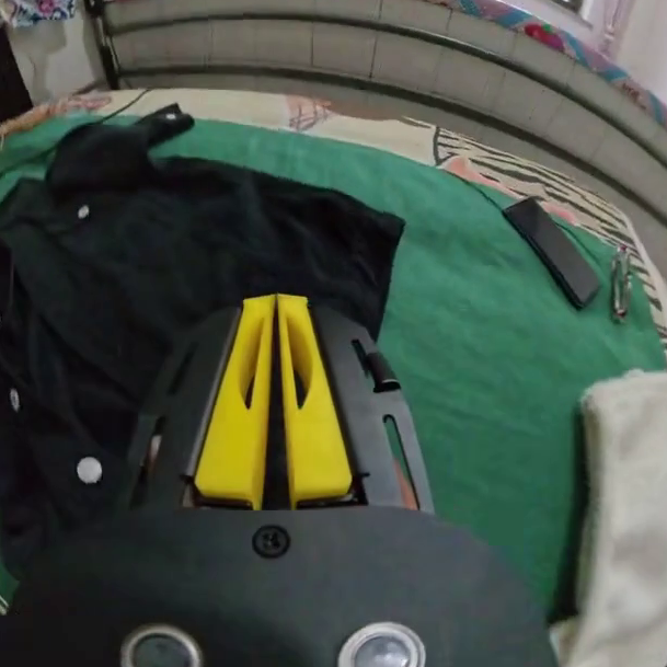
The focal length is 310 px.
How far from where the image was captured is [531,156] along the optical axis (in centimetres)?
94.4

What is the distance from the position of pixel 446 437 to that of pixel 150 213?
1.431ft

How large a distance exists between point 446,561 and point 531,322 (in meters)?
0.375

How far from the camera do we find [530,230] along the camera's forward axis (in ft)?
1.336

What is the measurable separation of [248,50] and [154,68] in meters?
0.517

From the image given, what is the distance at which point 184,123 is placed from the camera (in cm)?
43.1

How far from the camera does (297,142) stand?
44.9 centimetres

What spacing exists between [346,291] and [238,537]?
0.886ft

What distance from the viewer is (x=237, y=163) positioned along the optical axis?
40.5 centimetres

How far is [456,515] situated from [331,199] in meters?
0.355

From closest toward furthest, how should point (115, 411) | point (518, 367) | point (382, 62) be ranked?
point (115, 411) → point (518, 367) → point (382, 62)

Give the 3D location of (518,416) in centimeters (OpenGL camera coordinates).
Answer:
(19.2, -8.7, -28.6)

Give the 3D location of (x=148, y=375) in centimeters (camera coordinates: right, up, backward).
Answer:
(-16.6, -4.1, -24.4)

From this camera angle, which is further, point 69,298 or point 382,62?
point 382,62

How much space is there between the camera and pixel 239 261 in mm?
314

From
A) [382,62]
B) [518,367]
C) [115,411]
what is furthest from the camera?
[382,62]

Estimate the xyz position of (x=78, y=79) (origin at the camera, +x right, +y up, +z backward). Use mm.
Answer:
(-1211, 1255, -821)

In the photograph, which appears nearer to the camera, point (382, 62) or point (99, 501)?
point (99, 501)

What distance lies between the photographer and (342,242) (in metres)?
0.335

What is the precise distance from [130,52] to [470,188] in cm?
166.3

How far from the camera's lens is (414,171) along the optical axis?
17.37 inches

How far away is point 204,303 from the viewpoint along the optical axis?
28.3cm
